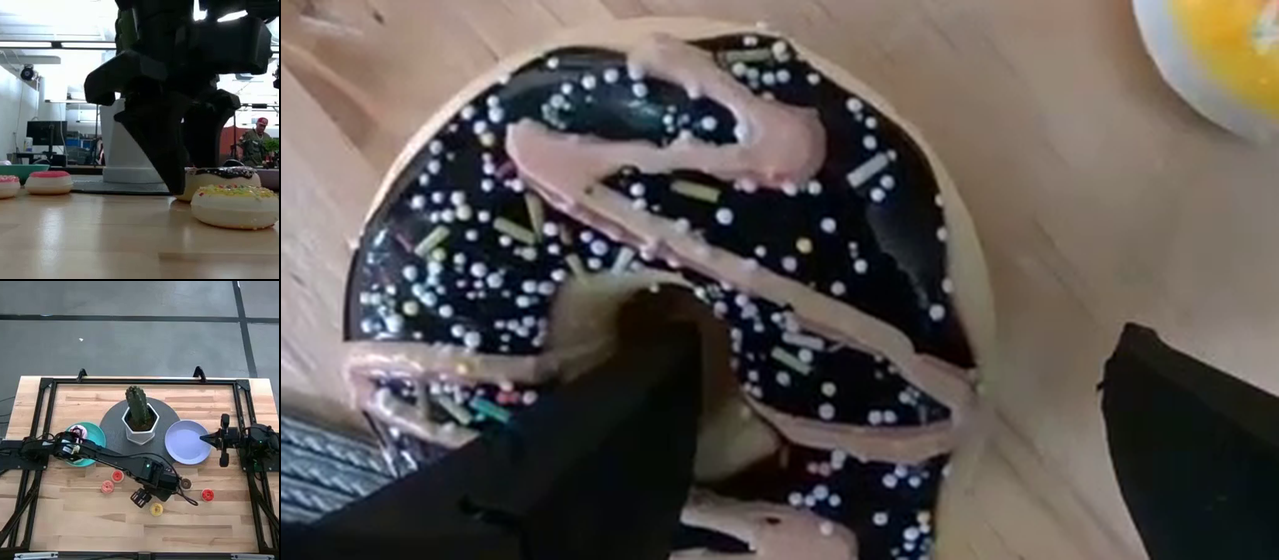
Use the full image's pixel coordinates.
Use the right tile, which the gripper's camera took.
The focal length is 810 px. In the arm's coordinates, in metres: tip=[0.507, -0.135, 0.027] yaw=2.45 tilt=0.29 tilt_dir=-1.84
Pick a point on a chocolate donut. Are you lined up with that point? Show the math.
Chocolate donut: pixel (673, 296)
Spot straight below the gripper: (916, 371)
Gap right in the image ~ -0.029 m
Gap up in the image ~ 0.012 m
Image right, in the arm's axes = (cos(yaw), sin(yaw)) = (cos(2.45), sin(2.45)) = (-0.770, 0.638)
Image up, in the arm's axes = (-sin(yaw), cos(yaw)) = (-0.638, -0.770)
Move = gap right * image right + gap up * image up = -0.029 * (-0.770, 0.638) + 0.012 * (-0.638, -0.770) = (0.015, -0.028) m
Target = tip + move = (0.507, -0.135) + (0.015, -0.028) = (0.522, -0.163) m
Length of the move = sqrt(0.015**2 + (-0.028)**2) = 0.032 m
Lined up (within 0.02 m)? 0.032 >= 0.02, so no
